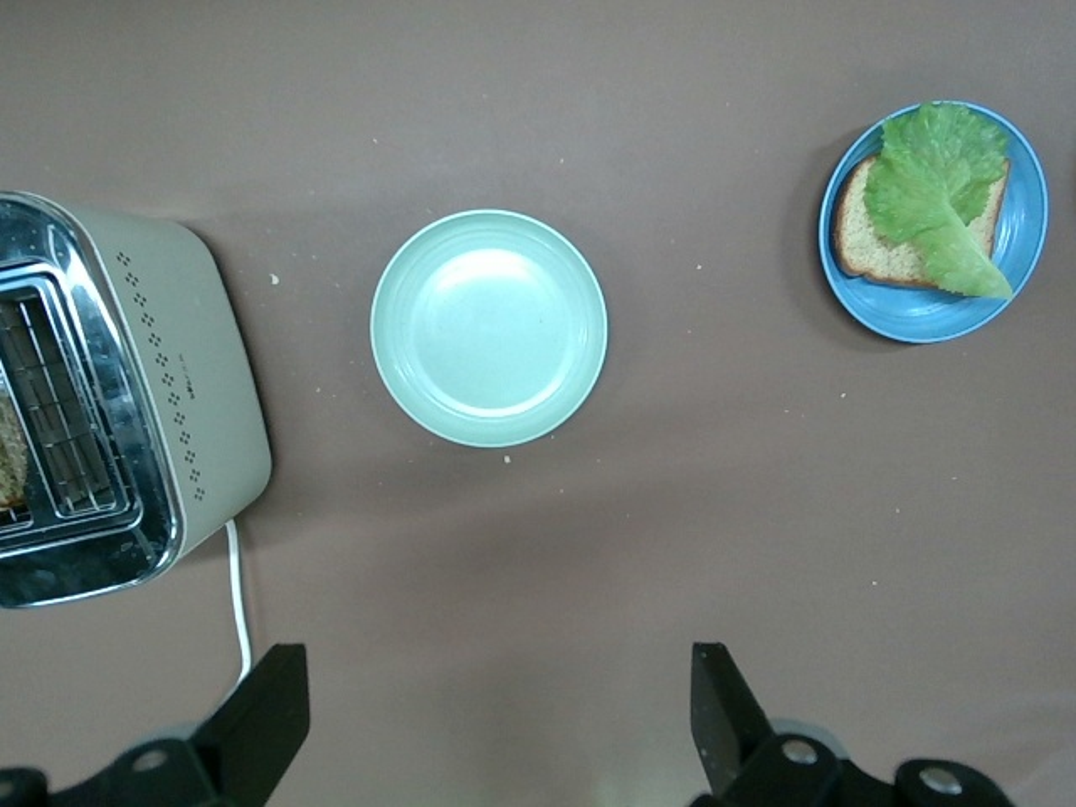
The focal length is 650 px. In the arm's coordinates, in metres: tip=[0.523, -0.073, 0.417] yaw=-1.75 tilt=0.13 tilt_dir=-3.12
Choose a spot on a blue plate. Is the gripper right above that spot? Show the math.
Blue plate: at (488, 320)
Where the gripper would land: (520, 381)
Offset right in the picture ≈ -0.025 m
Offset up in the picture ≈ 0.054 m
Picture right, in the arm's axes = (cos(yaw), sin(yaw)) = (cos(-1.75), sin(-1.75)) = (-0.178, -0.984)
Picture up, in the arm's axes = (-sin(yaw), cos(yaw)) = (0.984, -0.178)
Move = offset right × picture right + offset up × picture up = -0.025 × (-0.178, -0.984) + 0.054 × (0.984, -0.178) = (0.058, 0.015) m
New position = tip + move = (0.523, -0.073) + (0.058, 0.015) = (0.581, -0.058) m
Distance to move = √(0.058² + 0.015²) = 0.060 m
Lined up (within 0.02 m)? 0.060 ≥ 0.02, so no
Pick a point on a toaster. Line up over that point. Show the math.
Toaster: at (137, 444)
Where the gripper would land: (520, 381)
Offset right in the picture ≈ -0.231 m
Offset up in the picture ≈ -0.003 m
Picture right, in the arm's axes = (cos(yaw), sin(yaw)) = (cos(-1.75), sin(-1.75)) = (-0.178, -0.984)
Picture up, in the arm's axes = (-sin(yaw), cos(yaw)) = (0.984, -0.178)
Move = offset right × picture right + offset up × picture up = -0.231 × (-0.178, -0.984) + (-0.003) × (0.984, -0.178) = (0.038, 0.228) m
New position = tip + move = (0.523, -0.073) + (0.038, 0.228) = (0.561, 0.155) m
Distance to move = √(0.038² + 0.228²) = 0.231 m
Lined up before moving (within 0.02 m)? 0.231 ≥ 0.02, so no
